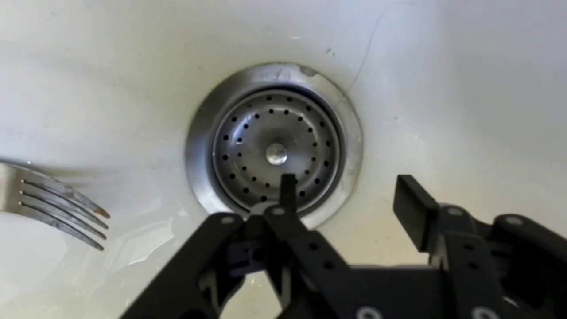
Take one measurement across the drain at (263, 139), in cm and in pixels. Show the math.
Physical span ≈ 10.8 cm
Endpoints: (189, 129), (361, 154)
Span in the image = √((361 - 189)² + (154 - 129)²) = 174 px
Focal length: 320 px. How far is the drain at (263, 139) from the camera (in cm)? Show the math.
Depth = focal length × physical span / span in the image = 320 × 10.8 / 174 = 19.9 cm
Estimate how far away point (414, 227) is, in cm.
14.0
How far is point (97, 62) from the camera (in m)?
0.162
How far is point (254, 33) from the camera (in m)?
0.176
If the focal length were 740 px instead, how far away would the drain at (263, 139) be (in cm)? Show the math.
Depth = focal length × physical span / span in the image = 740 × 10.8 / 174 = 45.9 cm
